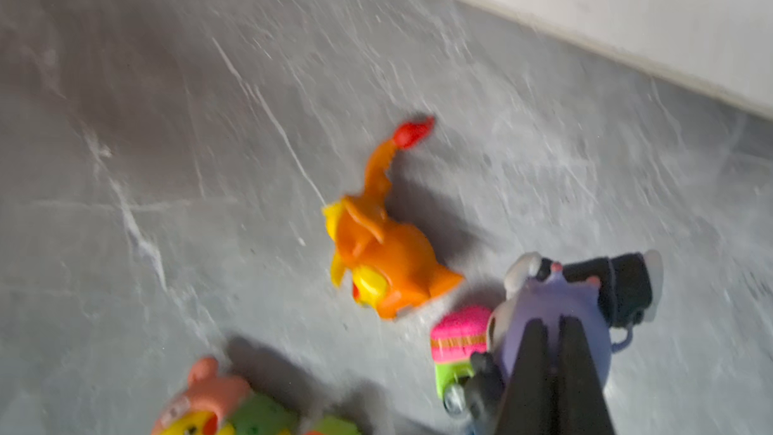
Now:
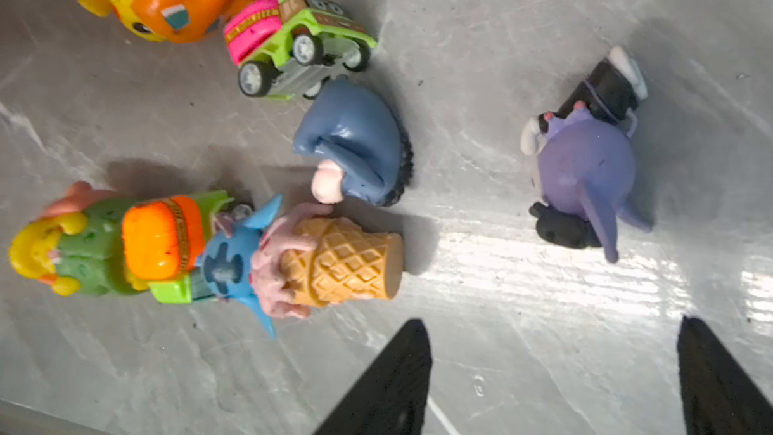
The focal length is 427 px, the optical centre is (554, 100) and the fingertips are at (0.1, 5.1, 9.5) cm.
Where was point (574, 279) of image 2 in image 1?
out of view
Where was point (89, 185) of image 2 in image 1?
[214, 360]
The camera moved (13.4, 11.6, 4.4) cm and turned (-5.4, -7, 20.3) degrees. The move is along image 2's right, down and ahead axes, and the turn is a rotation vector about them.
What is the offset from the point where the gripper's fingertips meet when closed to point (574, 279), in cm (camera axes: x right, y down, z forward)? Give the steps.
In image 1: out of view, so can't triangulate
Estimated depth ≈ 16.6 cm
Right of the camera ≈ 0.8 cm
Down from the camera ≈ 6.5 cm
From the fingertips = (right, down, depth) - fingertips = (0.8, 6.5, 16.6) - (0.1, 5.1, 9.5) = (0.7, 1.4, 7.1) cm
Between the fingers? no
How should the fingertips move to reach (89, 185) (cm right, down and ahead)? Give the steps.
In image 1: (214, 360)
Lens distortion: small
Without the rotation = (214, 360) rotated by (5.4, 7, -20.3) degrees = (395, 372)
Parallax in x = 395 - 89 = 306 px
Pixels from centre = 395 - 554 = -159 px
Depth = (focal length * move right - pixels from centre * move ahead) / parallax = (427 * 13.4 - (-159) * 4.4) / 306 = (5721.8 - (-699.6)) / 306 = 6421.4 / 306 = 21.0 cm
Right of the camera ≈ -22.9 cm
Down from the camera ≈ 4.0 cm
From the fingertips = (right, down, depth) - fingertips = (-22.9, 4.0, 21.0) - (0.1, 5.1, 9.5) = (-23.0, -1.1, 11.5) cm
Between the fingers? no
